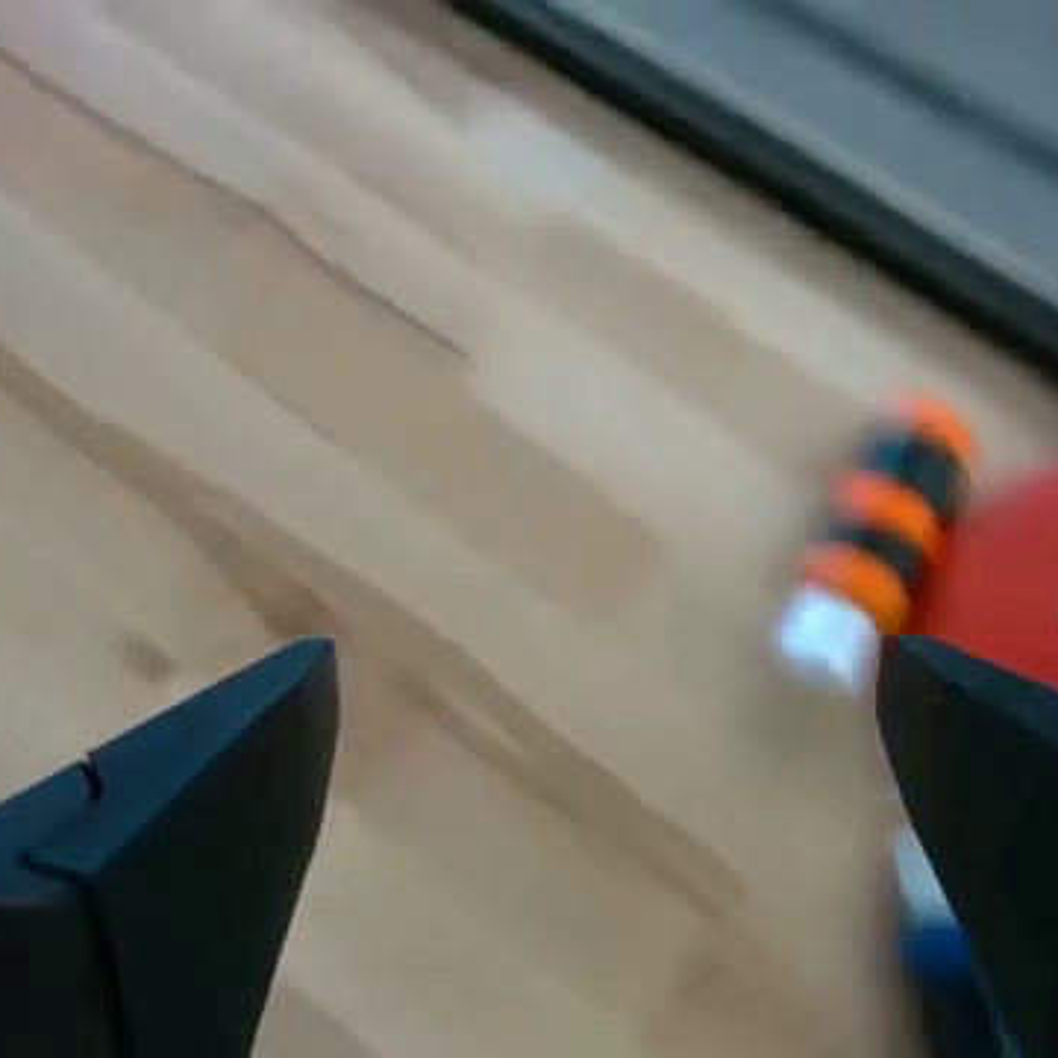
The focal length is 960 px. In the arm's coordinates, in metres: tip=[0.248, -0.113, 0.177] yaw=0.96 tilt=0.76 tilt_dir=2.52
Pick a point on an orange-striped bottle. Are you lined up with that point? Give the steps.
Orange-striped bottle: pixel (880, 545)
Going straight down, the gripper lands at: (575, 831)
Error right in the image ≈ 0.093 m
Error up in the image ≈ 0.081 m
Image right, in the arm's axes = (cos(yaw), sin(yaw)) = (cos(0.96), sin(0.96)) = (0.574, 0.819)
Image up, in the arm's axes = (-sin(yaw), cos(yaw)) = (-0.819, 0.574)
Move = error right · image right + error up · image up = 0.093 · (0.574, 0.819) + 0.081 · (-0.819, 0.574) = (-0.013, 0.123) m
Goal = tip + move = (0.248, -0.113) + (-0.013, 0.123) = (0.235, 0.010) m
Length of the move = √((-0.013)² + 0.123²) = 0.124 m
Lined up (within 0.02 m)? 0.124 ≥ 0.02, so no
